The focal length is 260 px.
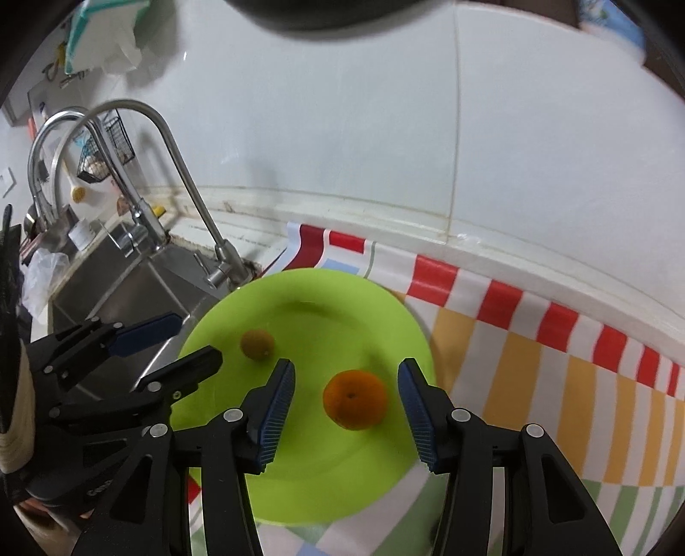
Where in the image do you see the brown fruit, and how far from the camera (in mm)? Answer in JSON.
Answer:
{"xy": [256, 344], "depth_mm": 200}

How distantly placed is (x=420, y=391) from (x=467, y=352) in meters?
0.128

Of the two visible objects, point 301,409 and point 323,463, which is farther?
point 301,409

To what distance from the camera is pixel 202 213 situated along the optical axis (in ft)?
0.753

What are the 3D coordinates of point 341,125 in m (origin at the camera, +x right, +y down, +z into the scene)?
(-0.005, -0.147, 0.195)

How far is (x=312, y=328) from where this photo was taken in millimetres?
226

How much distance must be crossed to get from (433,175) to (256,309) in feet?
0.645

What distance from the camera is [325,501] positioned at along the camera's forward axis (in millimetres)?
127

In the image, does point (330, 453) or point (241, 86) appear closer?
point (330, 453)

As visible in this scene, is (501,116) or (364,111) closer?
(501,116)

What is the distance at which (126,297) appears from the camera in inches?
13.98

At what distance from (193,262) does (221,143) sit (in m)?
0.184

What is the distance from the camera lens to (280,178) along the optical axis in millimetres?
281

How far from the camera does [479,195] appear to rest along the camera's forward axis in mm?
183

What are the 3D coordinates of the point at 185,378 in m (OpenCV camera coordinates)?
(-0.081, 0.042, 0.109)

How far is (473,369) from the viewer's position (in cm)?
18.6

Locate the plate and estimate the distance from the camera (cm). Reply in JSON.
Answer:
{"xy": [321, 299], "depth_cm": 23.6}

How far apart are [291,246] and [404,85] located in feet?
0.715

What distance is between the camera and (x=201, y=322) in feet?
0.748

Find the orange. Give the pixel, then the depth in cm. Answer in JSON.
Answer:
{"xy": [355, 400], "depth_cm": 15.1}
